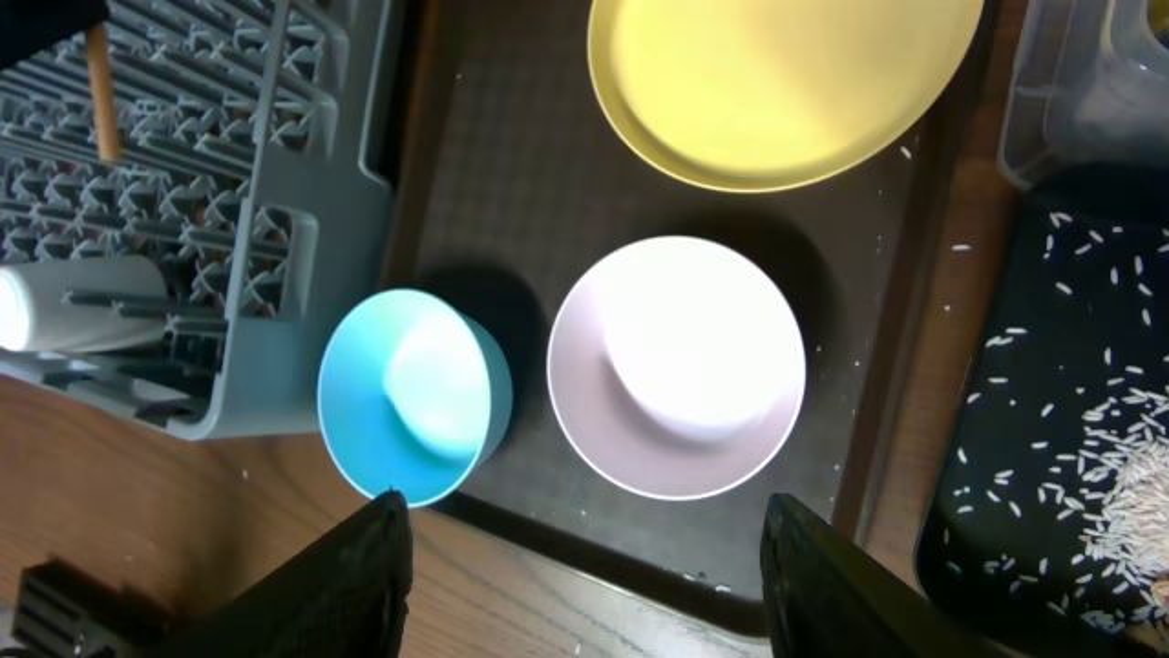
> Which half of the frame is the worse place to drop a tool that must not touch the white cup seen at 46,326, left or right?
Left.
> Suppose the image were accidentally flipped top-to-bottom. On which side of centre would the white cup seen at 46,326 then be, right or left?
Left.
